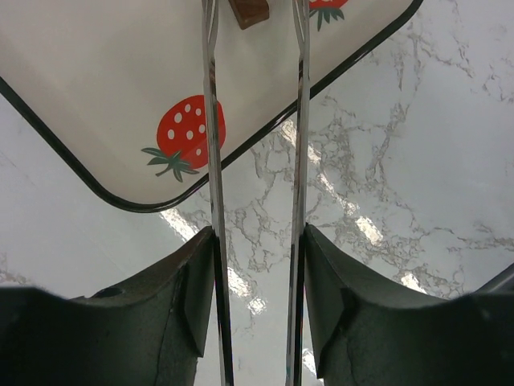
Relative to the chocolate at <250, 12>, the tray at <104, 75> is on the left in the image.
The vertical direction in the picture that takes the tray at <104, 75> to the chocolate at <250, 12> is up.
